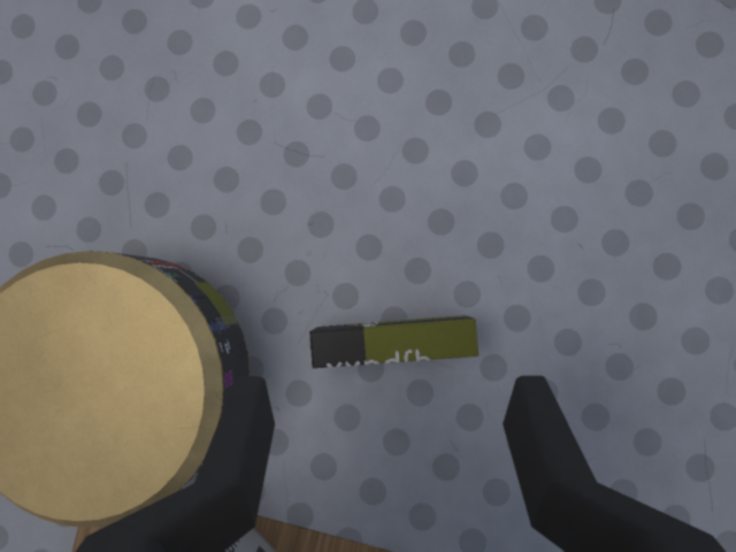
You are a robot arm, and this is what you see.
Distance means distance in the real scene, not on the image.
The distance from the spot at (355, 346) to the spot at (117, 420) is 3 inches.
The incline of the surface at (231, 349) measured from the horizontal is 90°.
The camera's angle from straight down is 3°.
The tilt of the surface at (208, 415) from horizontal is 45°.
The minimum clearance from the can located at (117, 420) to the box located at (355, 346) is 1 inch.
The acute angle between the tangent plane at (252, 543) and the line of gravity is 0°.
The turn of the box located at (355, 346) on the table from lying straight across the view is 5°.
